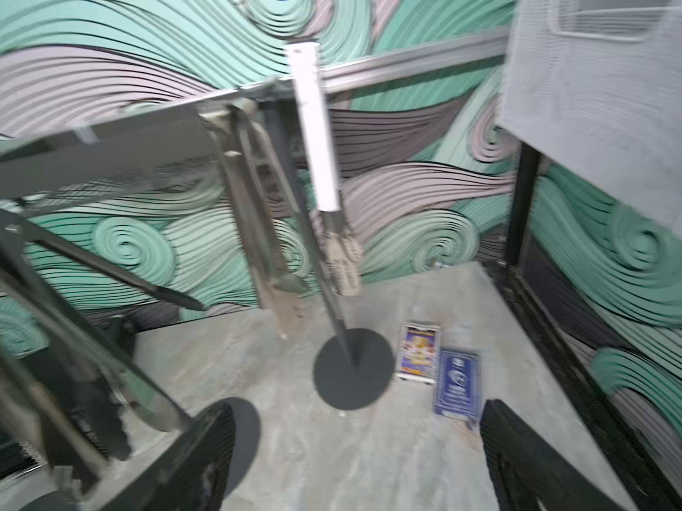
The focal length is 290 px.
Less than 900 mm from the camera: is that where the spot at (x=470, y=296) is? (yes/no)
yes
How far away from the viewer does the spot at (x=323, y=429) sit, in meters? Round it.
0.43 m
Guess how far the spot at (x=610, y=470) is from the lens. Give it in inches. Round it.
13 in
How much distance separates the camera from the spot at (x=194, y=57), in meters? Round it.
0.40 m
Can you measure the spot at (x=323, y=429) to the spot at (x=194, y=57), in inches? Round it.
21 in
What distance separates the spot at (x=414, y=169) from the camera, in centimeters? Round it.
51 cm
